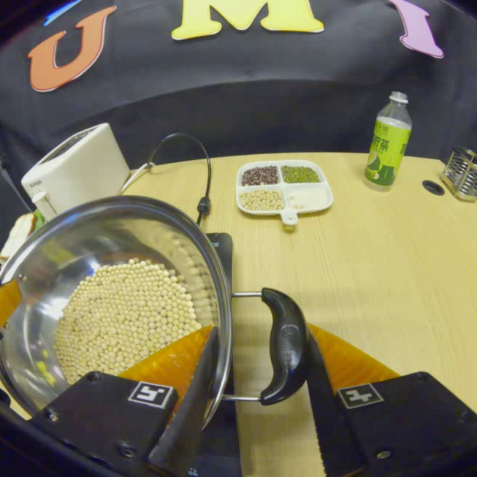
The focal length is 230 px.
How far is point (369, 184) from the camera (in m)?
0.399
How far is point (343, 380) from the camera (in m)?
0.077
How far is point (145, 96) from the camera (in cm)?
40.7
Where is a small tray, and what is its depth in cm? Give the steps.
Location: (293, 188)
Edges: (236, 192), (332, 192)
Span in the image = 332 - 236 = 96 px
Actual span: about 16.2 cm
Depth = focal length * actual span / span in the image = 230 * 16.2 / 96 = 38.8 cm
